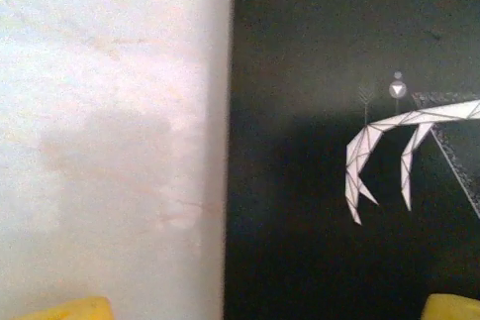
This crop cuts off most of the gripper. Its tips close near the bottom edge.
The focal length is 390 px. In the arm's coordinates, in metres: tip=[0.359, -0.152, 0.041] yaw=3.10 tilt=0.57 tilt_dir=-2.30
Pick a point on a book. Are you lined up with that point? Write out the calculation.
Book: at (361, 82)
Spot straight below the gripper: (267, 313)
Offset right in the image ≈ 0.018 m
Offset up in the image ≈ 0.055 m
Image right, in the arm's axes = (cos(yaw), sin(yaw)) = (cos(3.10), sin(3.10)) = (-0.999, 0.042)
Image up, in the arm's axes = (-sin(yaw), cos(yaw)) = (-0.042, -0.999)
Move = offset right × image right + offset up × image up = 0.018 × (-0.999, 0.042) + 0.055 × (-0.042, -0.999) = (-0.020, -0.054) m
Target = tip + move = (0.359, -0.152) + (-0.020, -0.054) = (0.339, -0.206) m
Length of the move = √((-0.020)² + (-0.054)²) = 0.058 m
Lined up (within 0.02 m)? 0.058 ≥ 0.02, so no
